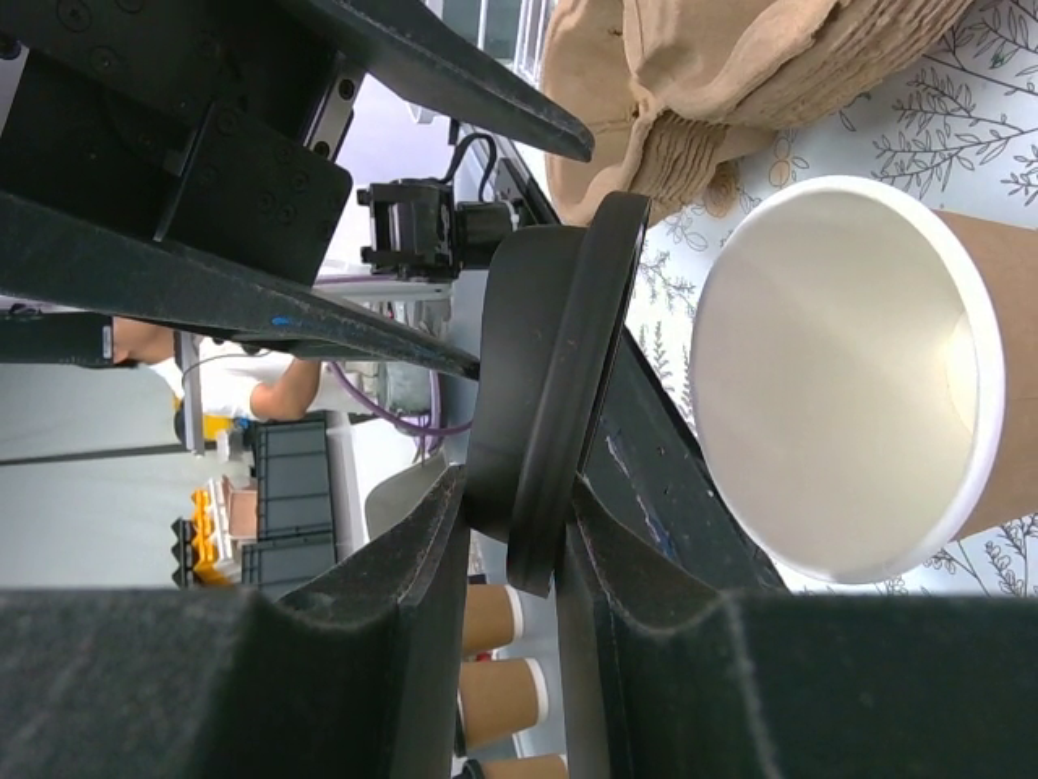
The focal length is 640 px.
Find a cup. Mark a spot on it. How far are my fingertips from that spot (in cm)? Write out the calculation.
Where the fingertips would meet: at (513, 478), depth: about 14.9 cm
Cup: at (863, 369), depth: about 19.5 cm
Forward = object depth - fingertip depth = 19.5 - 14.9 = 4.6 cm
Right of the fingertips: about 10.7 cm
Down from the fingertips: about -2.8 cm
Distance = sqrt(forward^2 + right^2 + down^2) = sqrt(4.6^2 + 10.7^2 + (-2.8)^2) = 12.0 cm
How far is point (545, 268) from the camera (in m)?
0.117
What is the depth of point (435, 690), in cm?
8.2
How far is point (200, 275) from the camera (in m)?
0.146
